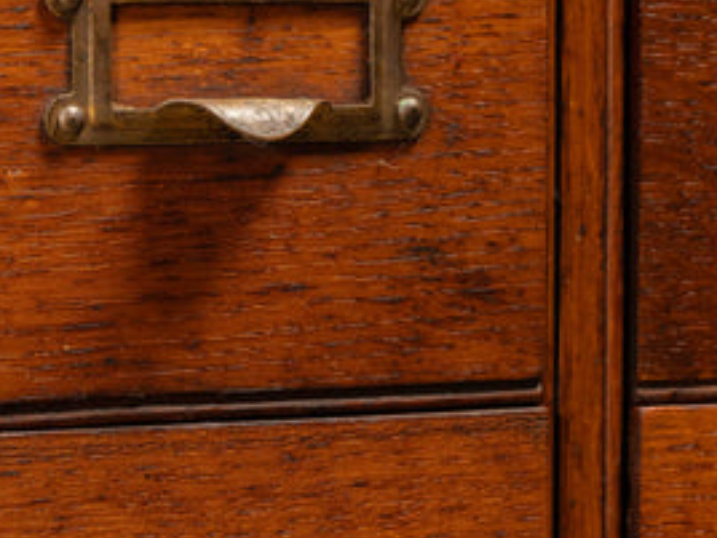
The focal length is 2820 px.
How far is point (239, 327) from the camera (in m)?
0.605
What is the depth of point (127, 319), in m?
0.600
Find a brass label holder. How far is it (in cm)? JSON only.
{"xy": [234, 113], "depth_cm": 58.4}
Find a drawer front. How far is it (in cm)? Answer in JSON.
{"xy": [215, 210], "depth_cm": 60.3}
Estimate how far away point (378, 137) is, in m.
0.605
